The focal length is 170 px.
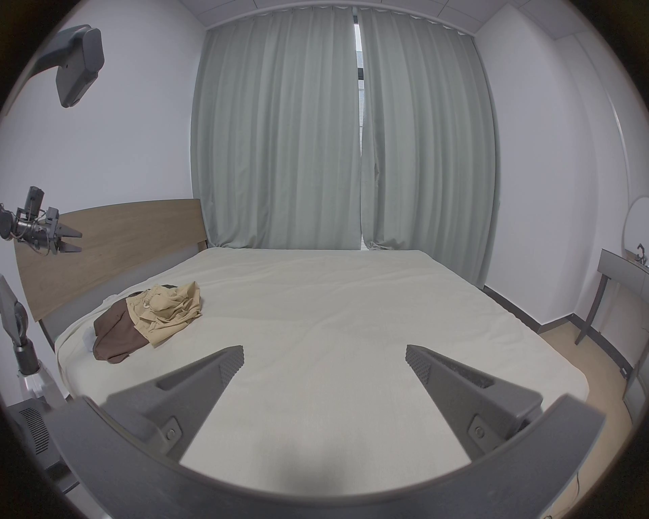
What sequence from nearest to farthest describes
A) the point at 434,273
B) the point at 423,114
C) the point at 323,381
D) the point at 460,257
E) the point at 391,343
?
the point at 323,381
the point at 391,343
the point at 434,273
the point at 423,114
the point at 460,257

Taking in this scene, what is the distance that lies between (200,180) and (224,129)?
491 mm

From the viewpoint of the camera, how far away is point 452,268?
1.401 meters

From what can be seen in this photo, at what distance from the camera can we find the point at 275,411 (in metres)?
0.272

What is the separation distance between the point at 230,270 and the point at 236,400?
834 mm

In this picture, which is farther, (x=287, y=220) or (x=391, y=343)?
(x=287, y=220)

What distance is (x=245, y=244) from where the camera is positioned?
4.863ft

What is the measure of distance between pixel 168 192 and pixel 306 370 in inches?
63.27

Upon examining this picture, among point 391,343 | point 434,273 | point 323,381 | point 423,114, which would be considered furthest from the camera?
point 423,114

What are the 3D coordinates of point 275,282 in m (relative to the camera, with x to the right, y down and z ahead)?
(-0.234, 0.112, 0.835)

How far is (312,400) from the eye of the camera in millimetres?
298

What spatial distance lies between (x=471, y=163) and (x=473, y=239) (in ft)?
2.204

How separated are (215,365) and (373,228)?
4.794 ft

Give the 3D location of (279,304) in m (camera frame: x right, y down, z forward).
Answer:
(-0.172, 0.171, 0.652)

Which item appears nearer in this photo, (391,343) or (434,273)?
(391,343)

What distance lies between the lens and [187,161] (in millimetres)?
1216

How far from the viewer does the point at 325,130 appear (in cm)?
117.2

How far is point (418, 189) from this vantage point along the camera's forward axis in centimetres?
129.6

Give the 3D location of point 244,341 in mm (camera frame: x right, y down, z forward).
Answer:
(-234, 238, 458)

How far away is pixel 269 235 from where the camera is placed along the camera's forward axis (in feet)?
4.861

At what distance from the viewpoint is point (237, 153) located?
1244 mm

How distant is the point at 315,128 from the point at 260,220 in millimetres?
882

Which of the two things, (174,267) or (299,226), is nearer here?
(174,267)
